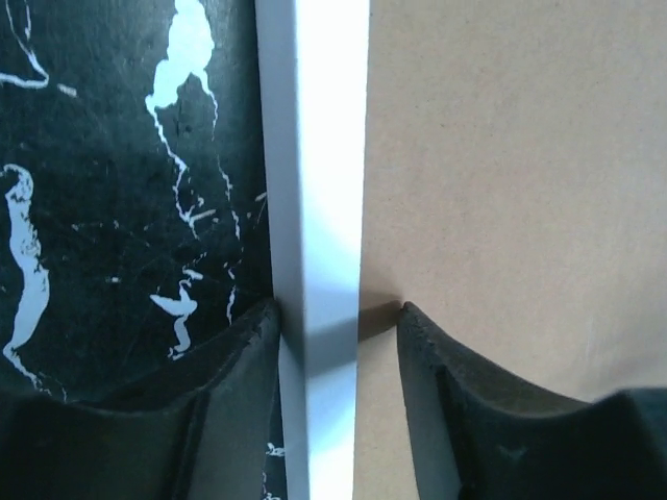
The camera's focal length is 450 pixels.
The range from the camera to pixel 508,118 is 14.1 cm.
Measured from the camera, pixel 352,50 is 10.3 cm away.
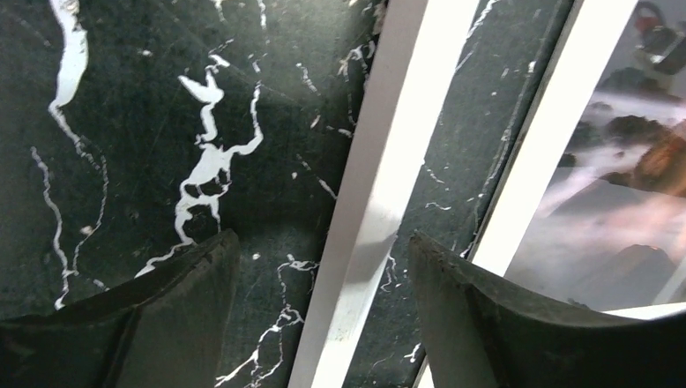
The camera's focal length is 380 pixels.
The range from the camera to pixel 678,280 is 28.0 cm.
Measured from the camera, pixel 290,368 is 19.7 cm away.
